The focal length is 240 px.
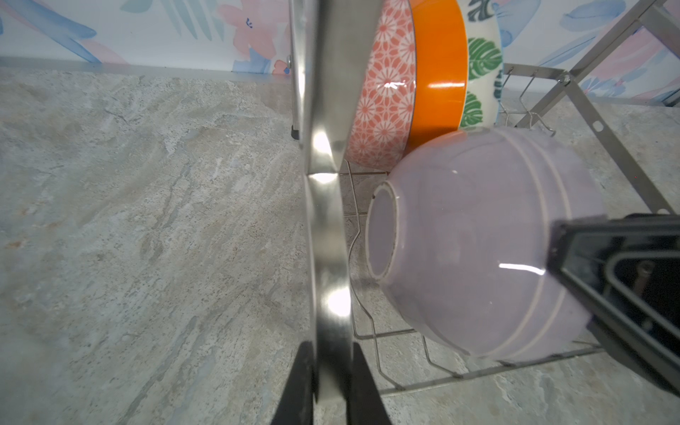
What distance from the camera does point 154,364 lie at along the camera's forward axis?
174mm

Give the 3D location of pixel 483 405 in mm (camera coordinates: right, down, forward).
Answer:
(122, 144, 195)

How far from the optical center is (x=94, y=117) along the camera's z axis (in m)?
0.25

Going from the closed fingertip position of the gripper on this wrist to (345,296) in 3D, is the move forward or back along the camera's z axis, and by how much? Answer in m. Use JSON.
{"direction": "back", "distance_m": 0.025}

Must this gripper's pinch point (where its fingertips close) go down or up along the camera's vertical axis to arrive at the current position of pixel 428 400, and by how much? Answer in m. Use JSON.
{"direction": "down", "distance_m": 0.086}

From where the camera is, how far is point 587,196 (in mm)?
87

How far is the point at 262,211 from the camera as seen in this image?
0.24m

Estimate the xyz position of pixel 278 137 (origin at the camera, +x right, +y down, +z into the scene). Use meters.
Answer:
(-0.066, -0.087, 0.277)

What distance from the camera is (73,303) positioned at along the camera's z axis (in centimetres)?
18.2

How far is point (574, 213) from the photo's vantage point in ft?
0.28

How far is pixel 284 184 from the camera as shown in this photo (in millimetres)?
252

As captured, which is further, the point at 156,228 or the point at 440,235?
the point at 156,228

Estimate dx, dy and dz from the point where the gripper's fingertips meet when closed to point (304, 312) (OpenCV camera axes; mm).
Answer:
(-26, 24, 110)

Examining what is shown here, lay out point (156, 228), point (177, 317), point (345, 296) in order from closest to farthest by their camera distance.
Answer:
point (345, 296), point (177, 317), point (156, 228)

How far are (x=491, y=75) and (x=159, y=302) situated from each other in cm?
27.5

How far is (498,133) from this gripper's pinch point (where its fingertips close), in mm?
113

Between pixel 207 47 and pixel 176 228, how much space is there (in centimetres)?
23.1

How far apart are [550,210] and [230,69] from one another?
1.255 ft

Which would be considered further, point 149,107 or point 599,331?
point 149,107

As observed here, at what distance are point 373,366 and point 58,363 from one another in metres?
0.23

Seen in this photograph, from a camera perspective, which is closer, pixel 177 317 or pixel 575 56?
pixel 177 317

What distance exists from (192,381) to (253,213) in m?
0.13

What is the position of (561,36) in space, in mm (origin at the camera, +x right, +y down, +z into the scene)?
(337, -252, 354)

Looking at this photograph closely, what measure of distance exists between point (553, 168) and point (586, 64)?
0.926ft

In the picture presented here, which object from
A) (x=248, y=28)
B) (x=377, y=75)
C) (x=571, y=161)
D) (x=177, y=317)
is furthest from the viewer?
(x=248, y=28)

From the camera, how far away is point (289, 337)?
19.4cm

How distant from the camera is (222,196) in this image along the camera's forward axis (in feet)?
0.78
